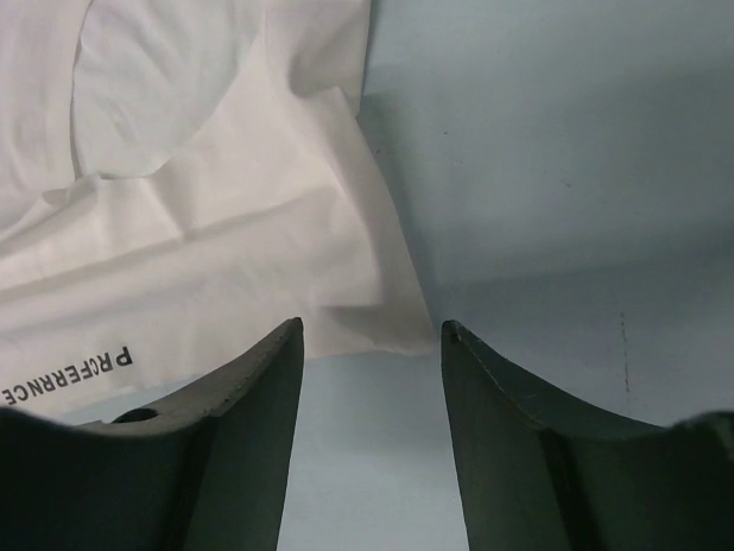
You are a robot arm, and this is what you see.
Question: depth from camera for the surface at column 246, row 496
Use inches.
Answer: 3.3 in

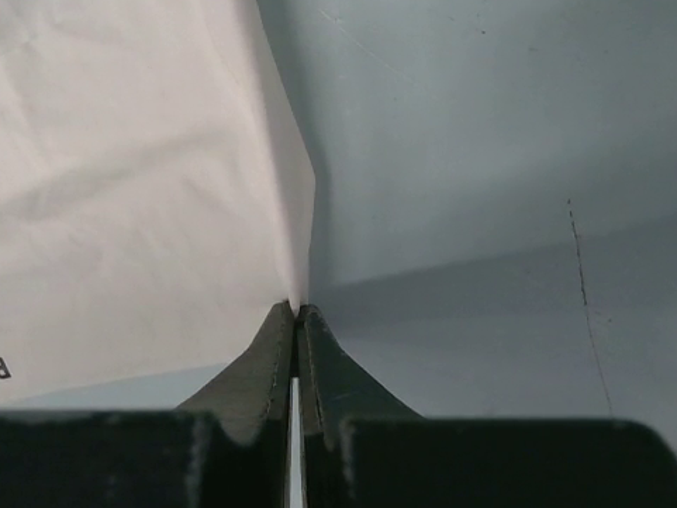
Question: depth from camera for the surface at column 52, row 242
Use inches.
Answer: 6.3 in

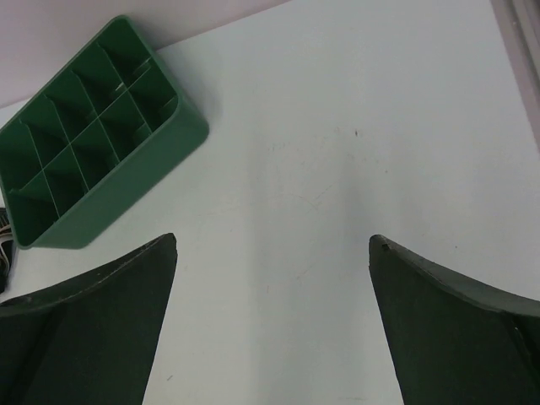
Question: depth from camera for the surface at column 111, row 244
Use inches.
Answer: 19.6 in

